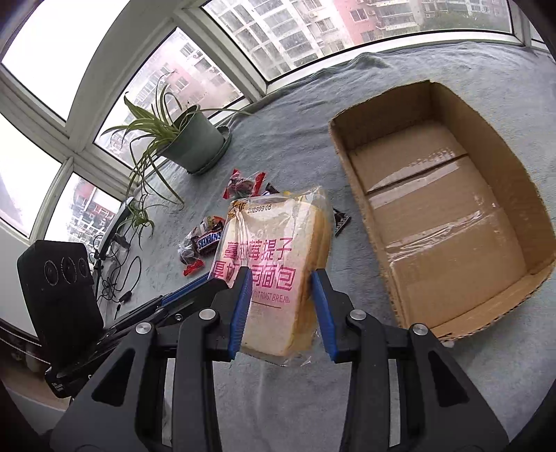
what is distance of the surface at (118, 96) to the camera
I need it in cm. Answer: 44.5 cm.
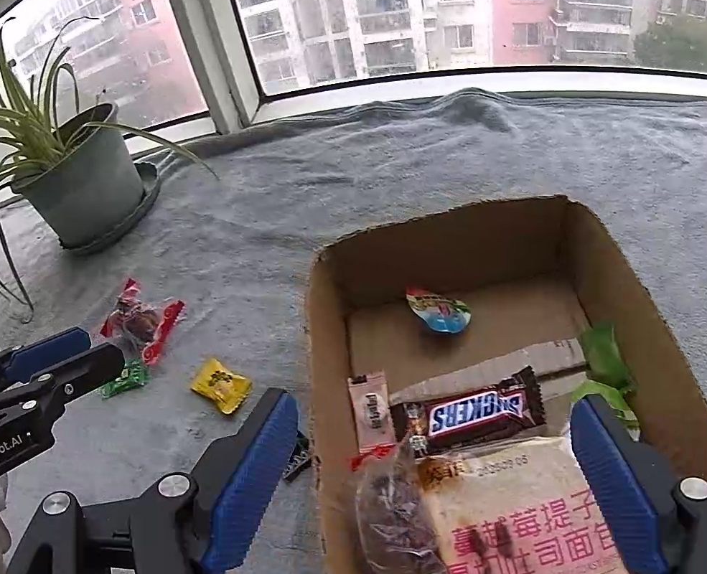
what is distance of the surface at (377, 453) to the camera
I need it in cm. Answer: 19.7 cm.
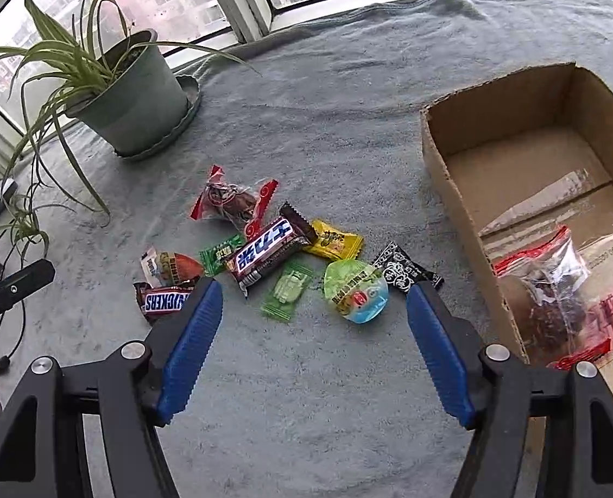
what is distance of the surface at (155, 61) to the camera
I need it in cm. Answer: 31.8 cm.
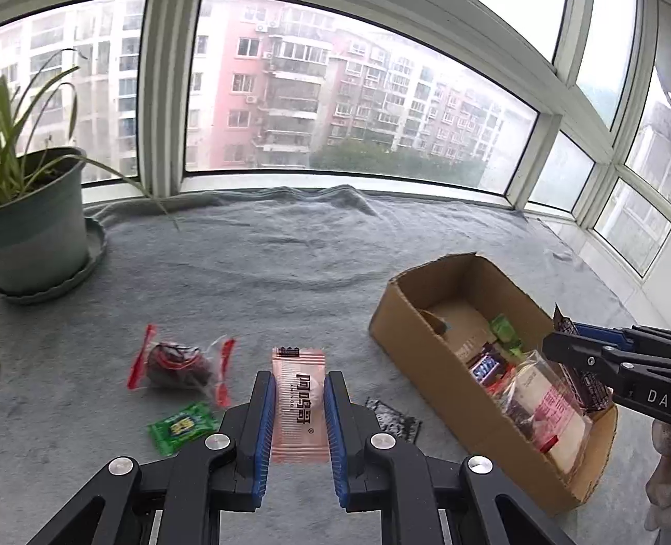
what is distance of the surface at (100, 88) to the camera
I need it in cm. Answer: 28.5 cm.
